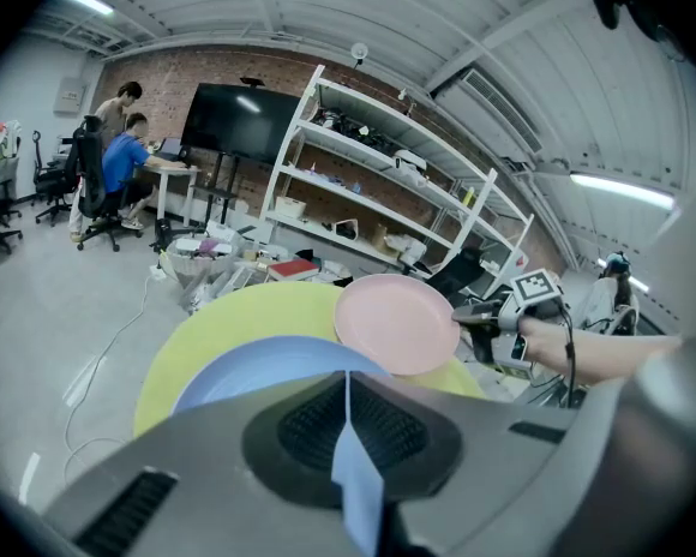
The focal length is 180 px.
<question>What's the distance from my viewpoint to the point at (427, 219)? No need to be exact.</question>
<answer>Approximately 227 cm.</answer>
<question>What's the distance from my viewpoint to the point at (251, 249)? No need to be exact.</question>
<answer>Approximately 155 cm.</answer>
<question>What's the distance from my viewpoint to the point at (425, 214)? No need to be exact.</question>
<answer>Approximately 225 cm.</answer>
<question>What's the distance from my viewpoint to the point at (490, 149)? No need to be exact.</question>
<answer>Approximately 179 cm.</answer>
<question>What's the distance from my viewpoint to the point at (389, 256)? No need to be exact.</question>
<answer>Approximately 180 cm.</answer>
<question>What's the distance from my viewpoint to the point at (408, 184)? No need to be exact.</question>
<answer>Approximately 192 cm.</answer>
